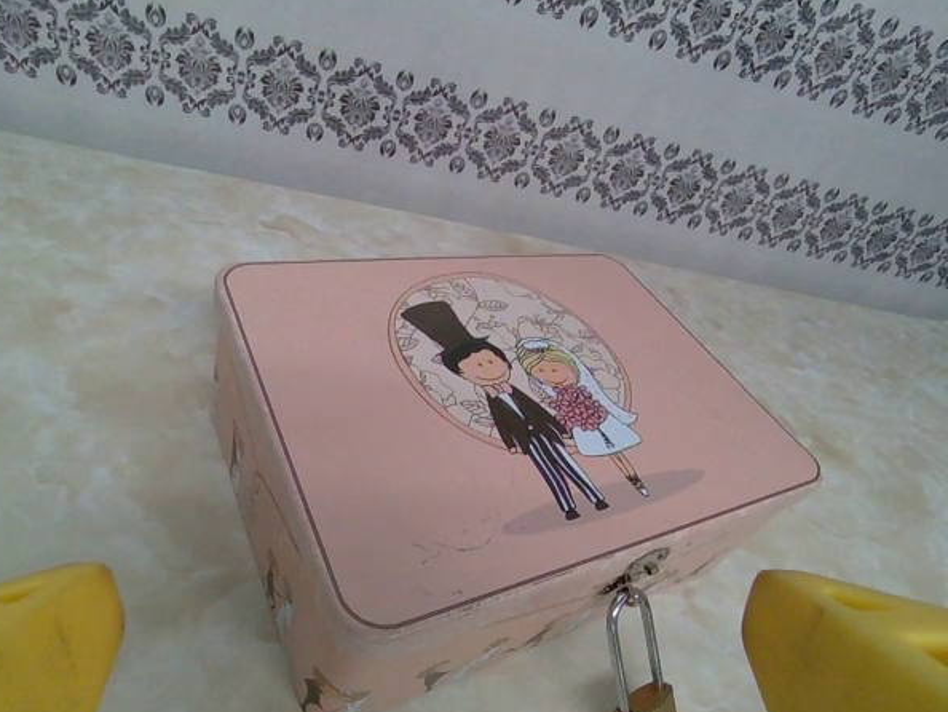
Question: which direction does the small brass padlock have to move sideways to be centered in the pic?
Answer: Left.

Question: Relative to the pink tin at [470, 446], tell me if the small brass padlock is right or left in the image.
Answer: Right.

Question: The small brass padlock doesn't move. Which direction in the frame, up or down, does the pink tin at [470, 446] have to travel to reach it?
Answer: Down.

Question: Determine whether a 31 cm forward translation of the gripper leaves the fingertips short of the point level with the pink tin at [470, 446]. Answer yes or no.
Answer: No.

